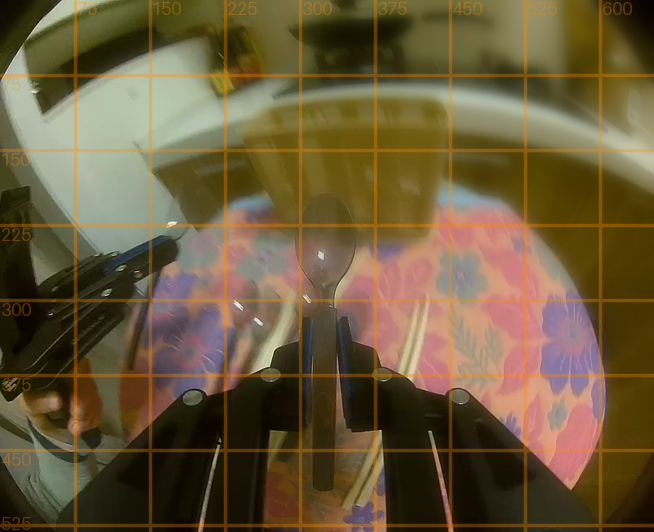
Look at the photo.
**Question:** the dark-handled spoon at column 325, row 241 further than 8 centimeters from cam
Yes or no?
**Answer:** yes

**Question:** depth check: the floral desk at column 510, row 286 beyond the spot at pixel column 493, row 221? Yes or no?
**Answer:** no

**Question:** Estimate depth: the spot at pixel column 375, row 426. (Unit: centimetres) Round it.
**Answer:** around 7 centimeters

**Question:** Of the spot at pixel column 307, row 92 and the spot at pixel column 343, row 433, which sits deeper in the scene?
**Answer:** the spot at pixel column 307, row 92

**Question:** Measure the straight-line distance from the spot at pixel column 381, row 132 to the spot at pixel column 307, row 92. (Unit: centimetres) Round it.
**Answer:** around 28 centimeters

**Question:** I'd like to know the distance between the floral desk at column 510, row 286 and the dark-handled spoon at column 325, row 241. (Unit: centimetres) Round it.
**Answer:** around 21 centimeters

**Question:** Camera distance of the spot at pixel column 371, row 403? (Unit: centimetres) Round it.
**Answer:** around 7 centimeters

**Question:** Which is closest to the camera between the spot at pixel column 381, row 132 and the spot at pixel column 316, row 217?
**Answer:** the spot at pixel column 316, row 217

